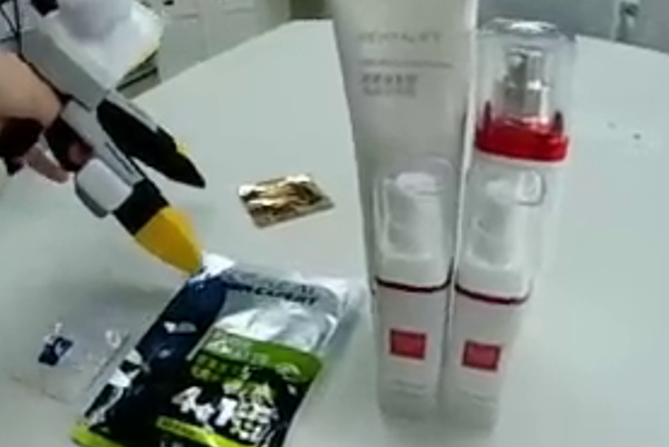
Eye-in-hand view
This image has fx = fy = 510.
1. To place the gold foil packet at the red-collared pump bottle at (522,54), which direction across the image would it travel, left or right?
Right
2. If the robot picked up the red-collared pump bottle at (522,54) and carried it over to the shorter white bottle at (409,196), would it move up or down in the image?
Down
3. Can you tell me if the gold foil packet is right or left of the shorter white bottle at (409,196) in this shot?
Left
